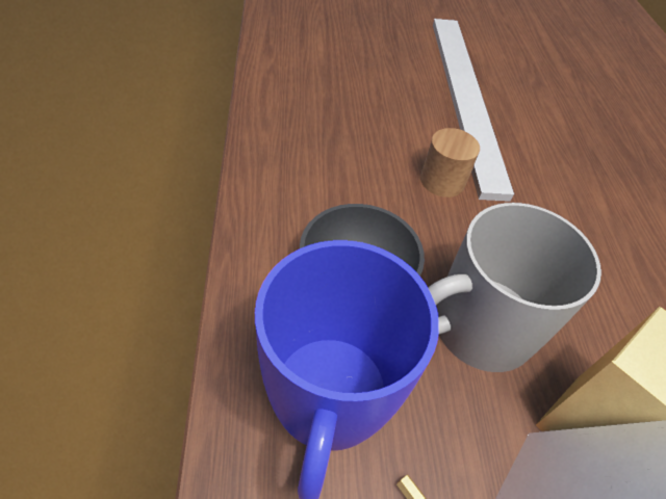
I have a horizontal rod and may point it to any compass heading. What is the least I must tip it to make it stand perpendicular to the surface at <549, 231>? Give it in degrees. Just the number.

0

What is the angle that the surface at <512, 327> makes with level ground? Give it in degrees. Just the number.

89

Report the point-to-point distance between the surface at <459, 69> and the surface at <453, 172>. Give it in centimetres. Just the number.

18.2

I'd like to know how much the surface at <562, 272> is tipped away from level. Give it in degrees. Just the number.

89

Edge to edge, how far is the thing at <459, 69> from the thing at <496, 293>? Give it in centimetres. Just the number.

8.4

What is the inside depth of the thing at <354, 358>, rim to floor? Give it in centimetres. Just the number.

8.6

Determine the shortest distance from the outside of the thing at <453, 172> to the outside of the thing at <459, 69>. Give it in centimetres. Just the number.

0.8

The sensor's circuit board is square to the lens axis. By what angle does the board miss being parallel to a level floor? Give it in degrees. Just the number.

38

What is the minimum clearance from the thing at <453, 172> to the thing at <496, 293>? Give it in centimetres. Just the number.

8.1

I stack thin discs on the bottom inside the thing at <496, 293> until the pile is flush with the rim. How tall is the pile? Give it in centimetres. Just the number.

7.3

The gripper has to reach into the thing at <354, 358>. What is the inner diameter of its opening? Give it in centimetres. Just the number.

7.5

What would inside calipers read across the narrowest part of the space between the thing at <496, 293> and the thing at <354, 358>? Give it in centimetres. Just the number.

1.1

